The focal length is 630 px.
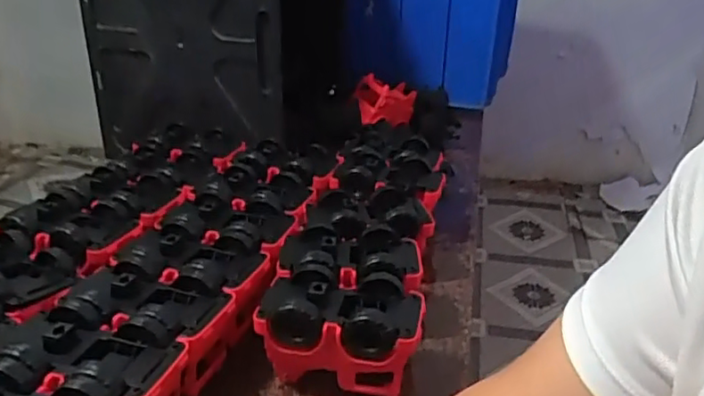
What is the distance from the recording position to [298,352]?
590 mm

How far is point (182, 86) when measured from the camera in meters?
1.063

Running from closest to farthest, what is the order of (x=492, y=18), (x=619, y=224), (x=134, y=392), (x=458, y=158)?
(x=134, y=392) → (x=458, y=158) → (x=492, y=18) → (x=619, y=224)

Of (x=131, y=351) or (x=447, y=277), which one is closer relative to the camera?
(x=131, y=351)

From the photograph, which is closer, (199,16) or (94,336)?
(94,336)

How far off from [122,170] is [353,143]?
33.3cm

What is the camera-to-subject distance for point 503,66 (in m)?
1.606

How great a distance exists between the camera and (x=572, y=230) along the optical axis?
232.5cm

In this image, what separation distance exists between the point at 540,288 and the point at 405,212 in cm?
138.9

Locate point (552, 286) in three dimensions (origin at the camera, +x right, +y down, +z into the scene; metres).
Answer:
(0.649, 0.286, 2.003)

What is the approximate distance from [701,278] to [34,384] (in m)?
0.472

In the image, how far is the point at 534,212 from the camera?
248.5 centimetres

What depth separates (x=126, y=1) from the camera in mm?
1030

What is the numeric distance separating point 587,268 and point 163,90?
1585 millimetres

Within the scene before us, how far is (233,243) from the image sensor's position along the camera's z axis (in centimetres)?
69.5

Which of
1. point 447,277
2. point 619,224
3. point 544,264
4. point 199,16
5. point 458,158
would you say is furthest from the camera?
point 619,224

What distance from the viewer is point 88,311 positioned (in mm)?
569

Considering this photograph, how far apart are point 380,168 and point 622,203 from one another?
186.5 cm

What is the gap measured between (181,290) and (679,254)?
48.1 cm

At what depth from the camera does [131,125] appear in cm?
113.2

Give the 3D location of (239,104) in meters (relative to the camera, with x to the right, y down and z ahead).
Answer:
(-0.187, -0.154, 1.067)

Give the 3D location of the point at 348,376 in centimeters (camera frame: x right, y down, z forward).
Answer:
(-0.3, 17.1, 59.8)

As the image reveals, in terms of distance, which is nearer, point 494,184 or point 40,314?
point 40,314
